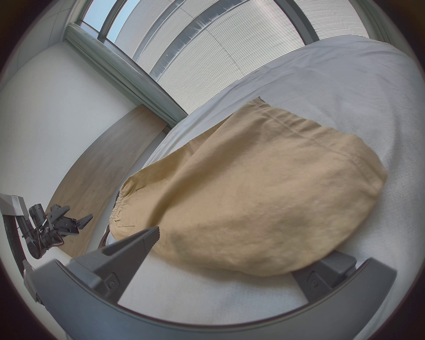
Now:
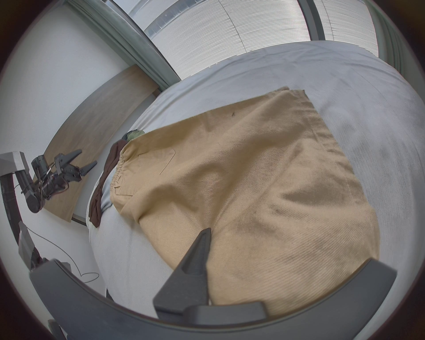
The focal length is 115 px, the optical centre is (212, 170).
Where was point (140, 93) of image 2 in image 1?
[150, 132]
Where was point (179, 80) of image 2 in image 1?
[186, 116]
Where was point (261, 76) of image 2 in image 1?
[277, 91]
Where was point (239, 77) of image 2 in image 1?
[247, 99]
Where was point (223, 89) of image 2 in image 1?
hidden
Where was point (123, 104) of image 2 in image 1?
[133, 145]
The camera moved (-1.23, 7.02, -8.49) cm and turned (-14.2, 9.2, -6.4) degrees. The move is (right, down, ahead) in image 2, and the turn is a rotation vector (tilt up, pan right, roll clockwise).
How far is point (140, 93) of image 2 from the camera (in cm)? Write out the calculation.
Same point in image 1: (150, 132)
Lens distortion: too large to triangulate
Estimated depth ≈ 89.2 cm
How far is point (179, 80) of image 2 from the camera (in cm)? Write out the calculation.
Same point in image 1: (186, 116)
Lens distortion: too large to triangulate
Estimated depth ≈ 99.2 cm
